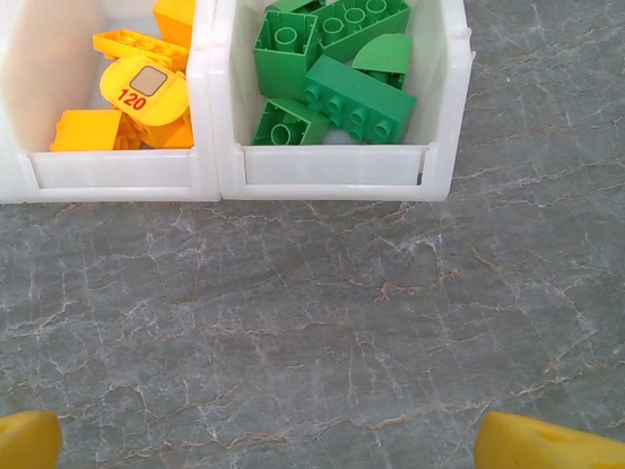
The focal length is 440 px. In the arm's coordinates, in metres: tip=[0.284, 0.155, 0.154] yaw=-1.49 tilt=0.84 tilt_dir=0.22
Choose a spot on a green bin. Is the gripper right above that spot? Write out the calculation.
Green bin: pixel (331, 167)
Going straight down, the gripper lands at: (311, 437)
Gap right in the image: about 0.017 m
Gap up in the image: about 0.129 m
Image right, in the arm's axes = (cos(yaw), sin(yaw)) = (cos(-1.49), sin(-1.49)) = (0.081, -0.997)
Image up, in the arm's axes = (-sin(yaw), cos(yaw)) = (0.997, 0.081)
Move = gap right * image right + gap up * image up = 0.017 * (0.081, -0.997) + 0.129 * (0.997, 0.081) = (0.130, -0.007) m
New position = tip + move = (0.284, 0.155) + (0.130, -0.007) = (0.414, 0.148) m
Length of the move = sqrt(0.130^2 + (-0.007)^2) = 0.130 m
Lined up (within 0.02 m)? 0.130 >= 0.02, so no
